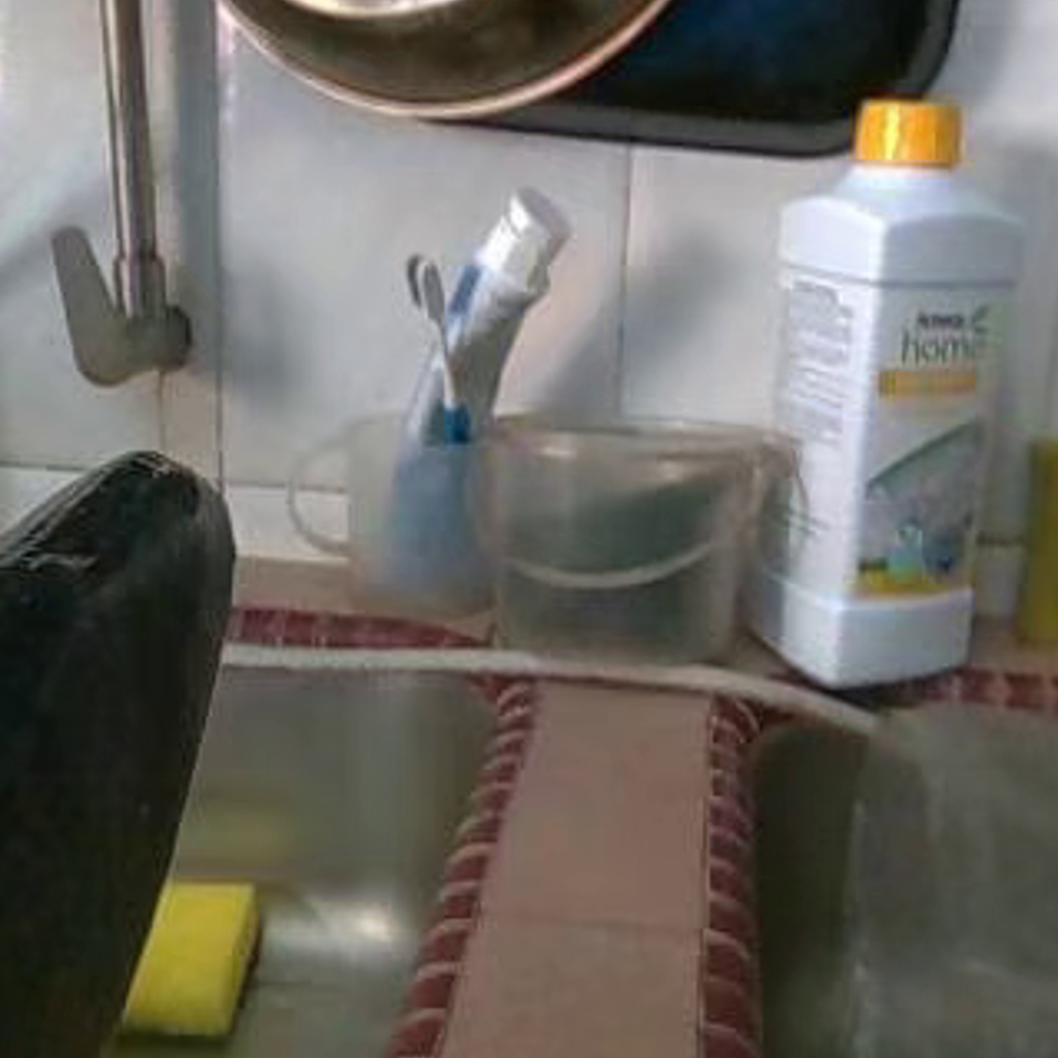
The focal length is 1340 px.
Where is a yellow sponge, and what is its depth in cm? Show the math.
Location: (187, 993)
Edges: (173, 1034), (216, 887)
Span in the image = √((216 - 173)² + (1034 - 887)²) = 153 px
Real span ≈ 6.1 cm
Distance = focal length × real span / span in the image = 1340 × 6.1 / 153 = 53.4 cm
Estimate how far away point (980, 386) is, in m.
0.496
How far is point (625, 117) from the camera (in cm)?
54.3
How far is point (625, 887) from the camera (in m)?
0.378
